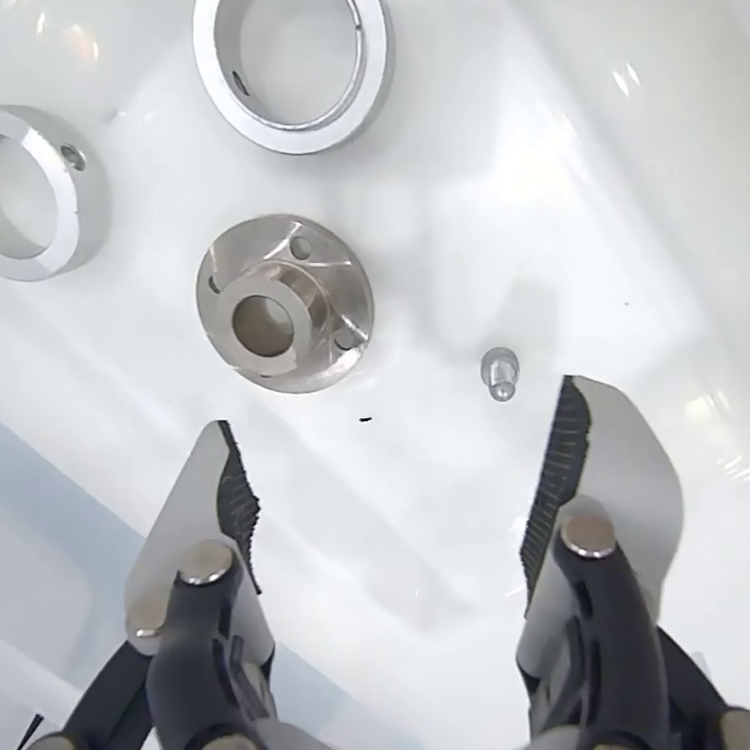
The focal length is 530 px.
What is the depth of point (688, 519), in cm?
19.7
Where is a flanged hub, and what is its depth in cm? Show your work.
Pixel: (323, 287)
Edge pixels: (219, 236), (351, 368)
Span in the image = √((351 − 219)² + (368 − 236)²) = 187 px
Physical span ≈ 5.5 cm
Distance from the camera = focal length × physical span / span in the image = 530 × 5.5 / 187 = 15.6 cm
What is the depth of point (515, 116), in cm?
13.8
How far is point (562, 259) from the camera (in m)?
0.155
